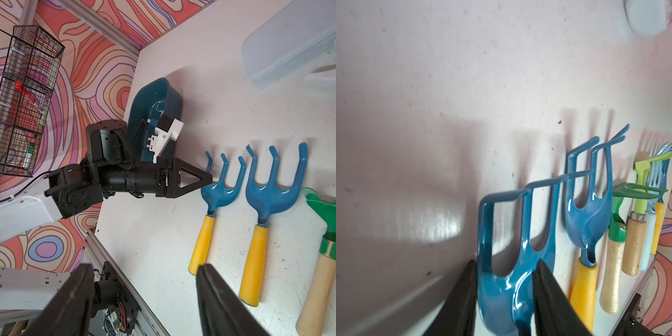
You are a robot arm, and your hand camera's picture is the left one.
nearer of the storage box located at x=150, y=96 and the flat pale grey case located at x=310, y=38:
the flat pale grey case
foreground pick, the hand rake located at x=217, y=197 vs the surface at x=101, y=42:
the hand rake located at x=217, y=197
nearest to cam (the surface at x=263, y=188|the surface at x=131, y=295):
the surface at x=263, y=188
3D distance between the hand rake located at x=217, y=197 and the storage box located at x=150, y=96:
33.3 cm
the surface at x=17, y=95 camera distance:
51.1 cm
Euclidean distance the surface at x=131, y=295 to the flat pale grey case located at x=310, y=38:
58.0 cm
